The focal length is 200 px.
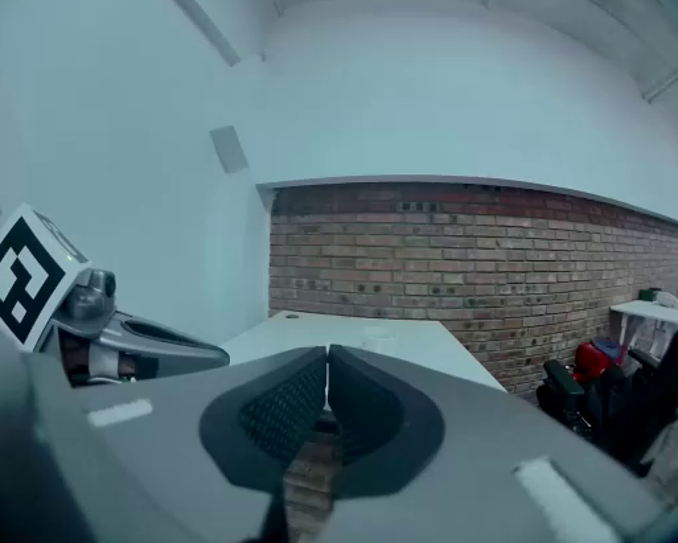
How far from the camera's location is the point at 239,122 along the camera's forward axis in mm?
869

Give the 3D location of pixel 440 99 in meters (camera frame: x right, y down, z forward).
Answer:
(0.516, -0.836, 0.729)

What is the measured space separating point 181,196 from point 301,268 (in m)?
0.67

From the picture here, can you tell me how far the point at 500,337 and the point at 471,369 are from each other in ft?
2.02

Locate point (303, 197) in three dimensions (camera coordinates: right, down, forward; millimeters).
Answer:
(-194, -402, 1031)

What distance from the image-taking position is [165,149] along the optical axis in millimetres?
546

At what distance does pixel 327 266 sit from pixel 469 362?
739 mm

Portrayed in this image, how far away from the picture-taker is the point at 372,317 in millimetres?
988

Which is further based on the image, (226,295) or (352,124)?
(226,295)

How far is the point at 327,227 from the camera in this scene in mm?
1014

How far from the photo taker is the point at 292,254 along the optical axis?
105.4cm

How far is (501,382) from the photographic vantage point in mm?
865

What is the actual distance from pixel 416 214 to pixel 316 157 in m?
0.56

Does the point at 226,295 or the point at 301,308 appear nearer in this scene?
the point at 226,295

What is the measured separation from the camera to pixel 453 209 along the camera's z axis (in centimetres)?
89.1

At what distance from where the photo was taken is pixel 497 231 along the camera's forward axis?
851 mm

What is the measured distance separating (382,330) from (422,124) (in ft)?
2.98

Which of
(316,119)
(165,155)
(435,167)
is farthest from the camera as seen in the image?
(316,119)

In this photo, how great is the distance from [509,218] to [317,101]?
1.16m

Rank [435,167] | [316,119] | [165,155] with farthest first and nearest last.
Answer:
1. [316,119]
2. [435,167]
3. [165,155]

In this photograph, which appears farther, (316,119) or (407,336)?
(316,119)

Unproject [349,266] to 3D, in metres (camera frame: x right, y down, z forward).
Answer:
(0.053, -0.026, 1.001)

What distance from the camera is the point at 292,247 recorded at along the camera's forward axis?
3.452 feet
